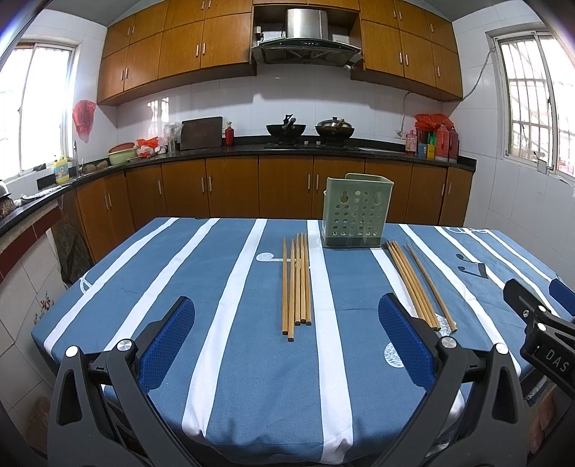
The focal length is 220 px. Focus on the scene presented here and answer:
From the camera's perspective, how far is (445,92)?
1.374 m

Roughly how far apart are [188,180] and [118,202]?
63.8 cm

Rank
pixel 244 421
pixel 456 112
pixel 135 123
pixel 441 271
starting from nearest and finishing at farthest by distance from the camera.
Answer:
pixel 244 421, pixel 441 271, pixel 456 112, pixel 135 123

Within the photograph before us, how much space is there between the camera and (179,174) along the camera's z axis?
4.781 feet

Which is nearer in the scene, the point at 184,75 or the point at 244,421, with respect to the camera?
the point at 244,421

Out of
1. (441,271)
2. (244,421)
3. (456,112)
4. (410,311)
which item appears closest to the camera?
(244,421)

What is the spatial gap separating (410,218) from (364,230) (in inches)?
58.59

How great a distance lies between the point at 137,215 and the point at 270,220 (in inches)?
62.79

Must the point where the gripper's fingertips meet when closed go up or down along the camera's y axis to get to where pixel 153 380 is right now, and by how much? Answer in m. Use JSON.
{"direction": "down", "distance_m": 0.022}

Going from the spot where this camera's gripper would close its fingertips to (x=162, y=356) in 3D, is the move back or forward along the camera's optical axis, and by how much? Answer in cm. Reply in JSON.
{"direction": "back", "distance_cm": 6.0}

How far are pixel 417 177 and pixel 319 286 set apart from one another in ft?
5.267

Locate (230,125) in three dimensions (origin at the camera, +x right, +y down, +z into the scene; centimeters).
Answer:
(-50.2, -95.8, 176.7)

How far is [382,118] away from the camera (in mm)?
1806

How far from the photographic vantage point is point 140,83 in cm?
129.1

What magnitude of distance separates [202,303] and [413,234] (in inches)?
20.20

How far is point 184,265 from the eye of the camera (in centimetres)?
37.0

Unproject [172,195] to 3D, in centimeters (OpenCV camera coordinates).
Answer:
(-87.3, -28.7, 152.1)

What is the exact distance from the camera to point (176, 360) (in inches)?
7.57

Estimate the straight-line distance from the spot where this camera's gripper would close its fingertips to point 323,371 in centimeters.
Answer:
13.1

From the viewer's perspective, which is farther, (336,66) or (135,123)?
(135,123)

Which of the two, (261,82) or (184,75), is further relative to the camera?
(261,82)

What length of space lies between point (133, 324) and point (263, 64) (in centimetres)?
217.1

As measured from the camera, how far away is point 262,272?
0.362 meters

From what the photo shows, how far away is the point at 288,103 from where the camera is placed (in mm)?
1768

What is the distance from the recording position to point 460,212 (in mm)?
1605

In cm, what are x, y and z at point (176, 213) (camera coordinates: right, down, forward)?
(-85.8, -15.1, 158.5)

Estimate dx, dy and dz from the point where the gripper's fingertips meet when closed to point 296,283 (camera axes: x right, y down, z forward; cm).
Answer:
(1.5, 4.2, 19.8)
